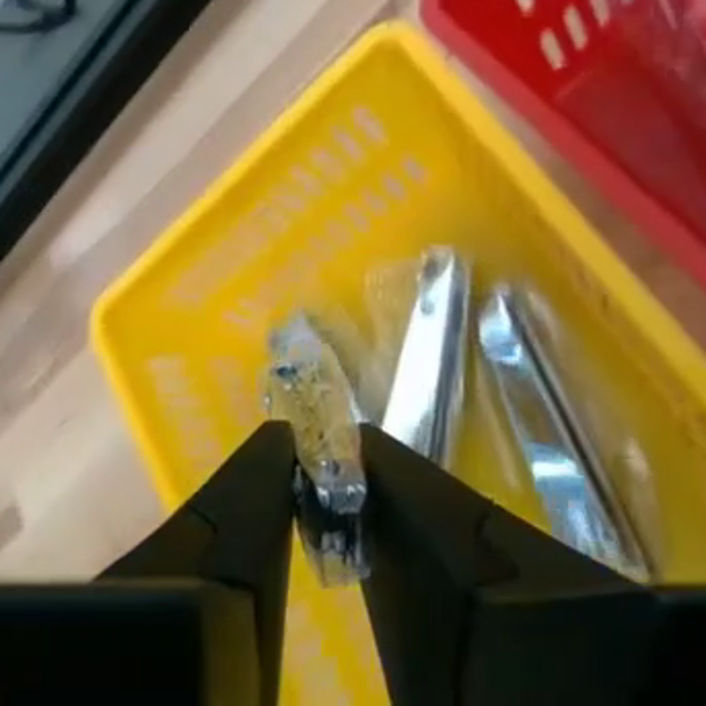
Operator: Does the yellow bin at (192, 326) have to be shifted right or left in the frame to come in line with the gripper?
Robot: right
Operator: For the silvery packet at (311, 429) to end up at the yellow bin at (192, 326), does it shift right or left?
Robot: left
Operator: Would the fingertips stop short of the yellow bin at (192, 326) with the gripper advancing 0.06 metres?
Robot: yes
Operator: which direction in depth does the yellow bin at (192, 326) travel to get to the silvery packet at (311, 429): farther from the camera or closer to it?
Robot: closer
